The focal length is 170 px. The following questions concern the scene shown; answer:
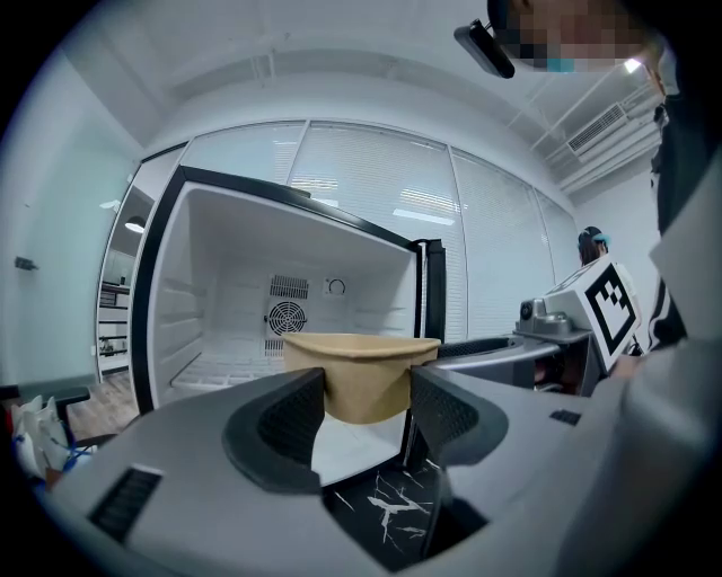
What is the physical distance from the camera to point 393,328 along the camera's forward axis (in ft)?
1.115

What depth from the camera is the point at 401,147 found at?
1000mm

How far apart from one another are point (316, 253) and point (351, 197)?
706mm

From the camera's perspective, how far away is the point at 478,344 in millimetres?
161

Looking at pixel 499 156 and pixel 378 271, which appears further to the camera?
pixel 499 156

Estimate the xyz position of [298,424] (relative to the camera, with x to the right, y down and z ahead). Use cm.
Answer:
(-2.9, 6.1, 6.1)

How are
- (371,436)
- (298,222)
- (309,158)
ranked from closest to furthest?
(298,222), (371,436), (309,158)

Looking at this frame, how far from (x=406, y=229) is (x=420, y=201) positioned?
232 millimetres

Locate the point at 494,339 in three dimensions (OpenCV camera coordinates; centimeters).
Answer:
(13.9, 5.6, 15.1)

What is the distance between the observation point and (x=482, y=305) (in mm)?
897

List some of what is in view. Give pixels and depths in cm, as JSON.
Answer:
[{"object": "fridge", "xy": [216, 294], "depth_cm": 28.9}]

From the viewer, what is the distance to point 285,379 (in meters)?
0.068

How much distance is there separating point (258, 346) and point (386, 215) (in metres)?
0.850

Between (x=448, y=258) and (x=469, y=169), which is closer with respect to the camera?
(x=448, y=258)

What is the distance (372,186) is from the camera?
0.912m

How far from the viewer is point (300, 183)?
853 mm

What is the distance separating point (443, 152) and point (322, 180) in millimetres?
987

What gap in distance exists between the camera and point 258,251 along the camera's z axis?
12.17 inches
